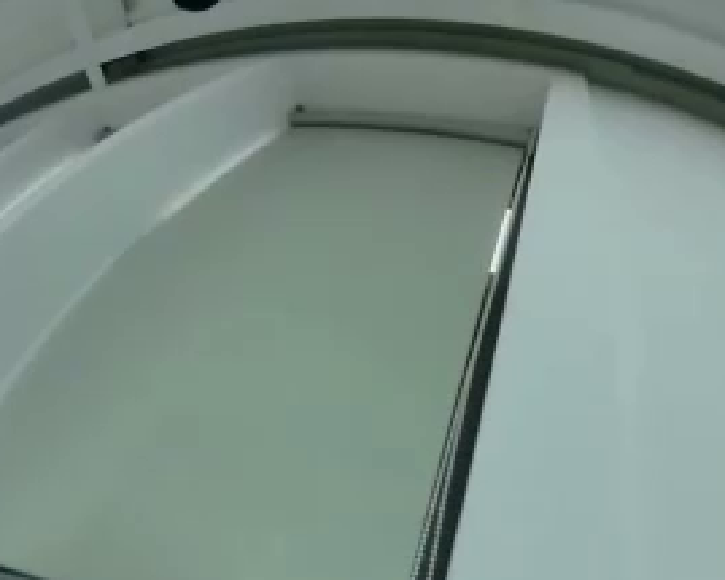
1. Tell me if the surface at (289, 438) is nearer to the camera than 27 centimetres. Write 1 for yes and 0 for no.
0
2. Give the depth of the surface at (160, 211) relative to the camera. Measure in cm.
approx. 96 centimetres
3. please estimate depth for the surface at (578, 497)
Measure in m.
approx. 0.18 metres
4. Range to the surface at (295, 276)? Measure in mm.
approx. 739 millimetres
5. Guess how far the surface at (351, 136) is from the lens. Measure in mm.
approx. 1269 millimetres
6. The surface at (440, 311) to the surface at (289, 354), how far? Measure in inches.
approx. 9 inches
